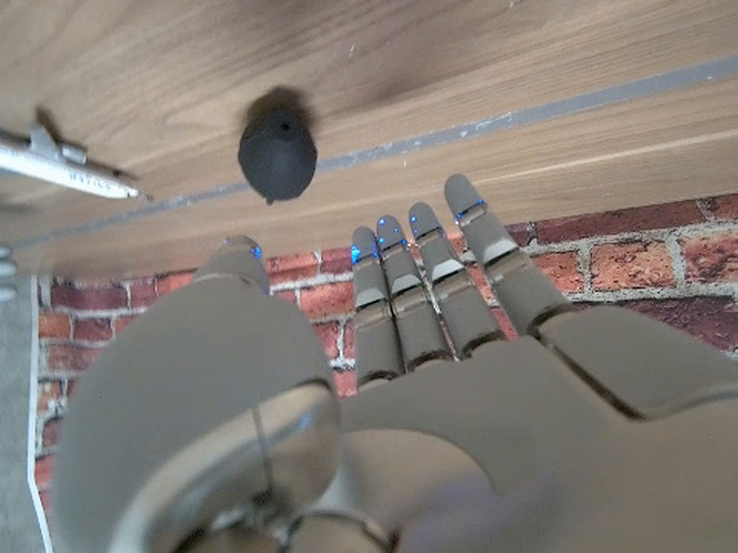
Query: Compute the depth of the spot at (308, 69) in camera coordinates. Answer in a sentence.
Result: The depth is 20.4 centimetres.
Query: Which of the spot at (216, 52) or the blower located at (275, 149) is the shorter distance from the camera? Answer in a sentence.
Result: The closer one is the spot at (216, 52).
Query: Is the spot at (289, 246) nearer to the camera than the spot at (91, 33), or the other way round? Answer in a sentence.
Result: I'd say the spot at (91, 33).
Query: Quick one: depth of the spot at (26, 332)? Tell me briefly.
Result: Close to 76.3 centimetres.
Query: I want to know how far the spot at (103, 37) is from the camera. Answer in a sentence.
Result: It's roughly 18.3 centimetres from the lens.
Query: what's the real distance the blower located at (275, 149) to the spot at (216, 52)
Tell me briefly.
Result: Straight line: 5.6 centimetres.
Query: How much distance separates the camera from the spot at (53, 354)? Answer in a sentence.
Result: The depth is 77.9 centimetres.
